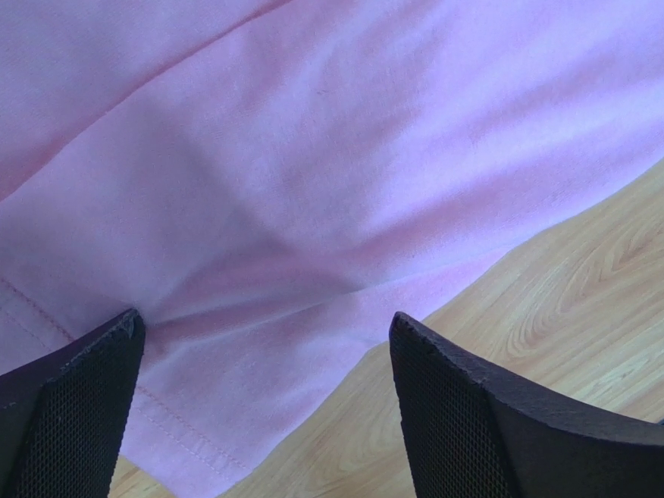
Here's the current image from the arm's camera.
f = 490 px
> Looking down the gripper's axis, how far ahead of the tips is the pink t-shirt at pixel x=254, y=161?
About 0.023 m
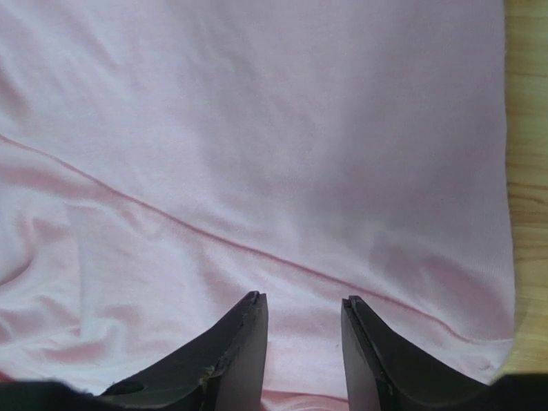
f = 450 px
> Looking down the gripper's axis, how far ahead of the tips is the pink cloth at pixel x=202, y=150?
About 0.037 m
